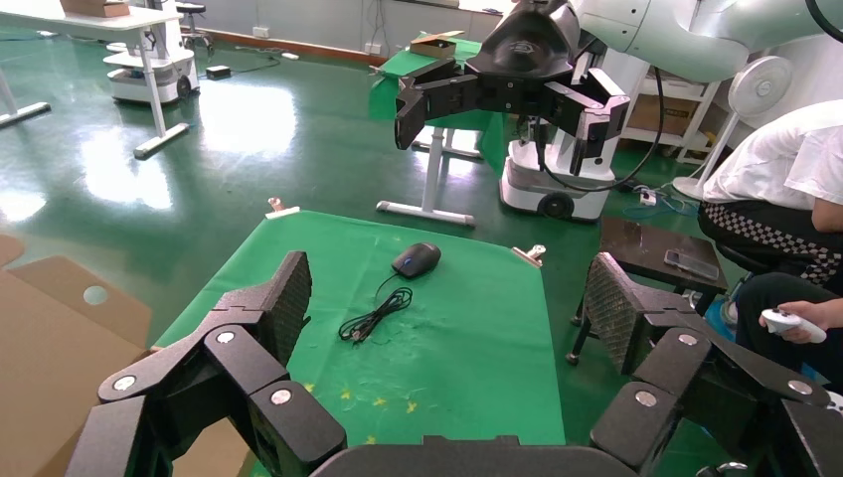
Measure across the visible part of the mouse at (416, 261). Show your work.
Actual size ≈ 9.4 cm
Endpoints: (400, 275), (436, 245)
Apparent size = sqrt((436 - 400)^2 + (275 - 245)^2) = 47 px
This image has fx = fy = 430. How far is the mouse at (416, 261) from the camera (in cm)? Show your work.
Depth = focal length * actual size / apparent size = 430 * 9.4 / 47 = 86.0 cm
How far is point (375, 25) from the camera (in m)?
4.343
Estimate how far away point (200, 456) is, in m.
0.500
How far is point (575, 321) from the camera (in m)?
1.741
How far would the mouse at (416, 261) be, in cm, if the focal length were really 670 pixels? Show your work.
Depth = focal length * actual size / apparent size = 670 * 9.4 / 47 = 134.0 cm
